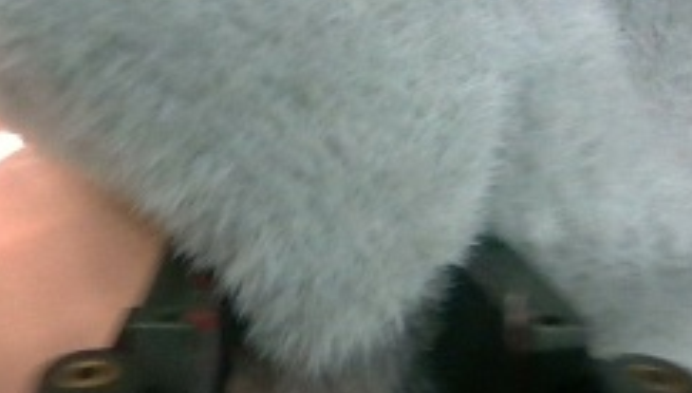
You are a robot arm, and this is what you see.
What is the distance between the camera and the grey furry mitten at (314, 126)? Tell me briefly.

Looking through the camera, the grey furry mitten at (314, 126) is about 94 millimeters away.

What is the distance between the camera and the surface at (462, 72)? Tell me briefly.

Looking through the camera, the surface at (462, 72) is about 109 millimeters away.

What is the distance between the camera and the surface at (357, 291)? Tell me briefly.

Looking through the camera, the surface at (357, 291) is about 94 millimeters away.

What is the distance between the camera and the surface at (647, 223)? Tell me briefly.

Looking through the camera, the surface at (647, 223) is about 134 millimeters away.

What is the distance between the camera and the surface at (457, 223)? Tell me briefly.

Looking through the camera, the surface at (457, 223) is about 100 millimeters away.

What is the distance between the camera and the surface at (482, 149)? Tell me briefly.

Looking through the camera, the surface at (482, 149) is about 106 millimeters away.

